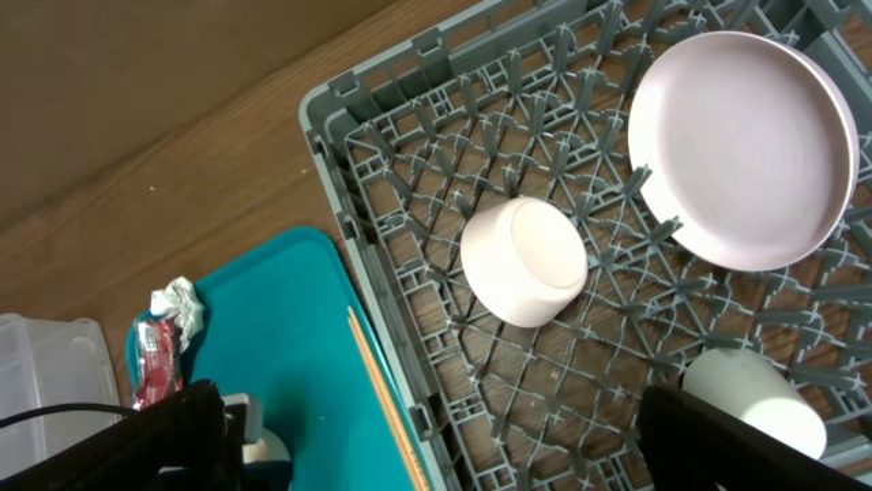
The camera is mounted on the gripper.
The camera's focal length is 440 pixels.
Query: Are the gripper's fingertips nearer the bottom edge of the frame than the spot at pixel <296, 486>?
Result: no
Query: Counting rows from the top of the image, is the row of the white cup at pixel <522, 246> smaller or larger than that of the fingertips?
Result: smaller
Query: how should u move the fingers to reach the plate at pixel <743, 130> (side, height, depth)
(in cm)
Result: 23.1cm right / 1.2cm up / 26.4cm forward
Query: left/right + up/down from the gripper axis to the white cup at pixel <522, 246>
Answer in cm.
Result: 7.2cm right / 8.1cm down
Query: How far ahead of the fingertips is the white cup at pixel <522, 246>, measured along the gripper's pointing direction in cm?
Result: 25.8cm
